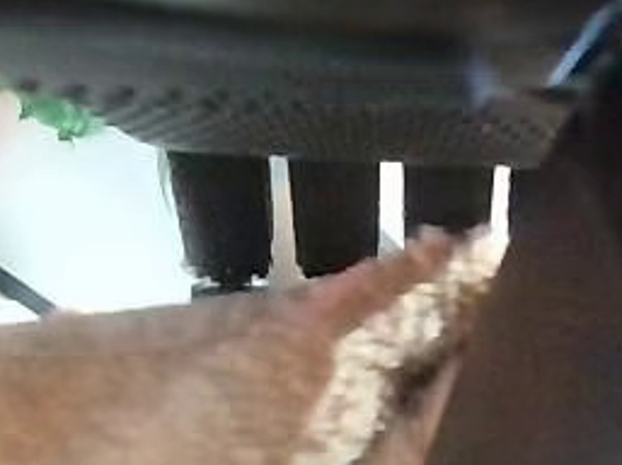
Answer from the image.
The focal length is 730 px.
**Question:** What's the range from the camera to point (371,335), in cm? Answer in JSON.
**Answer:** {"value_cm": 9.7}

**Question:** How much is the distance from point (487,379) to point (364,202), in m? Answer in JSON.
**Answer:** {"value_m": 0.069}

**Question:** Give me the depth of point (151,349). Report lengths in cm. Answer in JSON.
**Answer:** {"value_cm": 10.3}

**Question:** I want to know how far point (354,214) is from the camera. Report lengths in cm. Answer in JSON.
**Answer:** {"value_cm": 13.4}

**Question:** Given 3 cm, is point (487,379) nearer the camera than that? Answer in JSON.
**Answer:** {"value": false}

